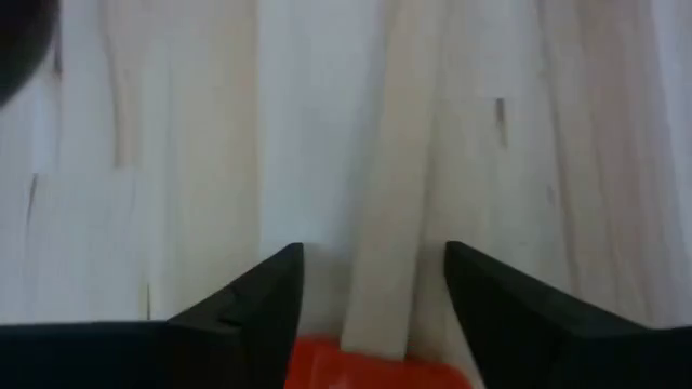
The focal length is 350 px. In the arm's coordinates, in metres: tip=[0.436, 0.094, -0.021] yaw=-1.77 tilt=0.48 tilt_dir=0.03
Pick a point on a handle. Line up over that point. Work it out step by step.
Handle: pixel (385, 269)
Going straight down, the gripper lands at: (380, 258)
Gap right in the picture ~ 0.002 m
Gap up in the picture ~ -0.003 m
Picture right, in the arm's axes = (cos(yaw), sin(yaw)) = (cos(-1.77), sin(-1.77)) = (-0.198, -0.980)
Picture up, in the arm's axes = (-sin(yaw), cos(yaw)) = (0.980, -0.198)
Move = gap right * picture right + gap up * picture up = 0.002 * (-0.198, -0.980) + (-0.003) * (0.980, -0.198) = (-0.003, -0.001) m
New position = tip + move = (0.436, 0.094) + (-0.003, -0.001) = (0.433, 0.093) m
Length of the move = sqrt((-0.003)**2 + (-0.001)**2) = 0.003 m
Already lined up (within 0.02 m)? 0.003 < 0.02, so yes
